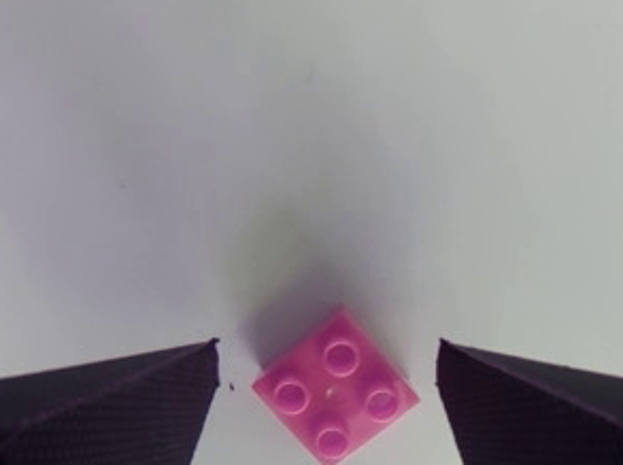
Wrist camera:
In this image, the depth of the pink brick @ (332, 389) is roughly 12 centimeters.
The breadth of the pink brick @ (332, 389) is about 3 centimeters.
